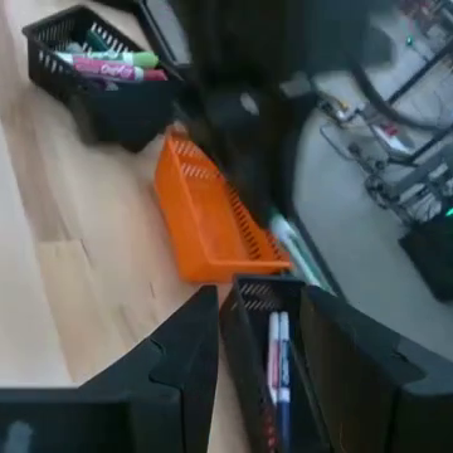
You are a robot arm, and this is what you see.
How far away from the fingertips is the black bin at [122, 115]? (in metres) Digits only.
Answer:
0.318
What's the straight-line gap from fingertip to the orange bin at [225, 247]? (in metres) Digits only.
Answer:
0.315
